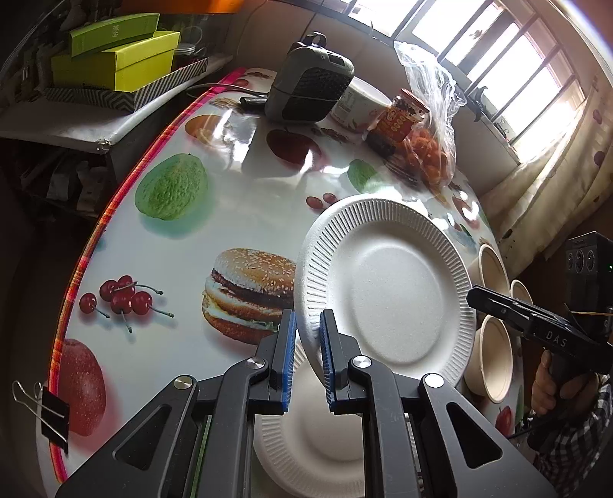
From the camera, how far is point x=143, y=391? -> Around 4.7 inches
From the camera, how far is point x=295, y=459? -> Around 4.9 inches
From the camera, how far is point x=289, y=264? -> Around 8.5 inches
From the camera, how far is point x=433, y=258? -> Around 7.5 inches
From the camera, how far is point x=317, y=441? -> Around 5.5 inches
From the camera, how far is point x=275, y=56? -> Around 18.0 inches
